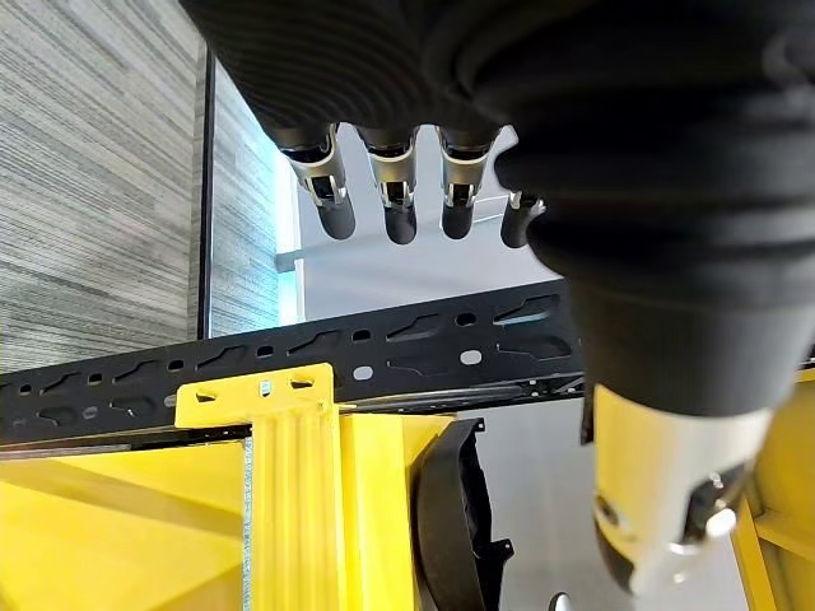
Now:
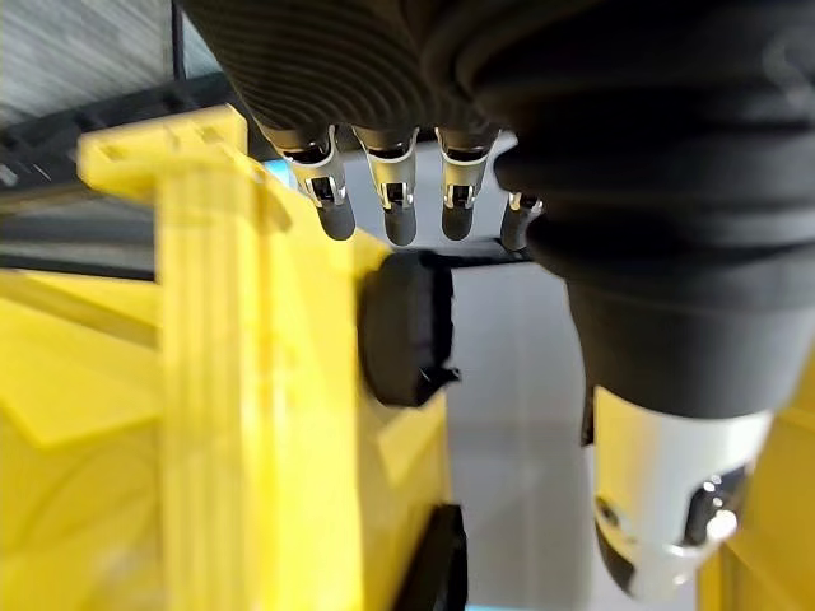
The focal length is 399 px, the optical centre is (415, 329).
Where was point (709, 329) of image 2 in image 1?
on the gripper
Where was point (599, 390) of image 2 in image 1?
on the gripper
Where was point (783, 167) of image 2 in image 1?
on the gripper
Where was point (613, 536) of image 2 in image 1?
on the gripper
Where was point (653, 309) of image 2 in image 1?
on the gripper
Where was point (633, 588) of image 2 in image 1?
on the gripper
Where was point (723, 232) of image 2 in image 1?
on the gripper
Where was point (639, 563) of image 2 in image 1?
on the gripper
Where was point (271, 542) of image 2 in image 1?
out of view
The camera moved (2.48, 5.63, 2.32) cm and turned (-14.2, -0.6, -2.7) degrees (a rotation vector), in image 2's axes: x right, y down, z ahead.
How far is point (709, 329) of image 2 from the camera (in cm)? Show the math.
Same point in image 1: it moves with the camera, so can't triangulate
Depth: about 4.7 cm
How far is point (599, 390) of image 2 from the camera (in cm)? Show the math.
Same point in image 1: it moves with the camera, so can't triangulate
Depth: about 6.3 cm
